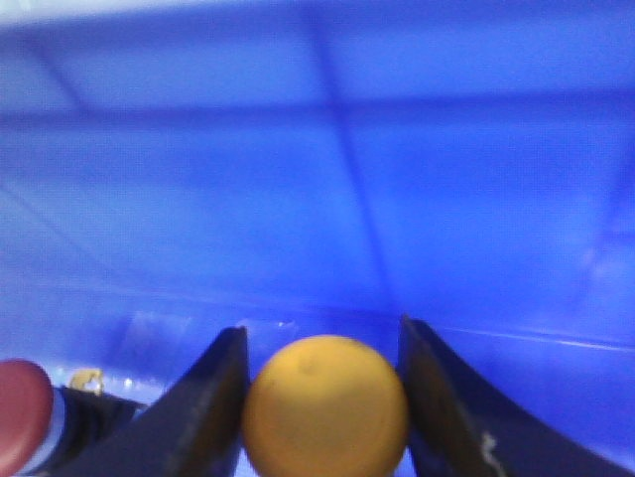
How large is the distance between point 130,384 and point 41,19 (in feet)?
0.530

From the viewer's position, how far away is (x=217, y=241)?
18.7 cm

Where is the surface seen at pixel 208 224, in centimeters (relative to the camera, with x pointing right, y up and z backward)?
(-4.1, 0.2, -17.7)

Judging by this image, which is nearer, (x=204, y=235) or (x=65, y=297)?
(x=204, y=235)

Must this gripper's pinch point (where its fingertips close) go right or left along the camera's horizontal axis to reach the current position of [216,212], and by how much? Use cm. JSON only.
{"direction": "left", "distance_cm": 3.7}

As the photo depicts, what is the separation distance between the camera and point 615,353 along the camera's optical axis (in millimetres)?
181

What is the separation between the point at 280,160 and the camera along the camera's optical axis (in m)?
0.135

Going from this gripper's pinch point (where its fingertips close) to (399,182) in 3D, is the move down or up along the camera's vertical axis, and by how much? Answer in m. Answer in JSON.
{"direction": "up", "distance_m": 0.044}

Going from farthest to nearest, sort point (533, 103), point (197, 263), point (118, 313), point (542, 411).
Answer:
point (118, 313)
point (197, 263)
point (542, 411)
point (533, 103)

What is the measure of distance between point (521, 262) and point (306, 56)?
9.5 cm

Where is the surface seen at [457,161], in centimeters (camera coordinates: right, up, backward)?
(3.4, 1.6, -12.0)

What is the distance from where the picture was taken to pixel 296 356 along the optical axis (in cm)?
10.1

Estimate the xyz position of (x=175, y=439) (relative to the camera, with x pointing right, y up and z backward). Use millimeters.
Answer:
(-21, -31, -71)

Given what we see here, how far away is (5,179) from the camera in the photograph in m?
0.181

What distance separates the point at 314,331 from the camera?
211mm

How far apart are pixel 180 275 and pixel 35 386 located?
0.281ft

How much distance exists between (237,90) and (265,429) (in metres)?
0.075

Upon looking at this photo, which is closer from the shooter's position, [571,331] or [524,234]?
[524,234]

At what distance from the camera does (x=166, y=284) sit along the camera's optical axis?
24.0cm

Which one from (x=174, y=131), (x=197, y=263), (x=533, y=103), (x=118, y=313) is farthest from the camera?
(x=118, y=313)

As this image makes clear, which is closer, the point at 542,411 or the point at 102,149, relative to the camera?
the point at 102,149

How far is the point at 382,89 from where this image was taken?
106 mm

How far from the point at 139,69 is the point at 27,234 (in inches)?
5.69

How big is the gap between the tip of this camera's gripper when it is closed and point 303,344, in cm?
1.5

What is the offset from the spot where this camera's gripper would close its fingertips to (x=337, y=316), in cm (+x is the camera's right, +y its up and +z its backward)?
(0.7, -0.7, -9.5)

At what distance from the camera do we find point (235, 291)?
0.227m

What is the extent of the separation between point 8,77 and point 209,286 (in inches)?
4.90
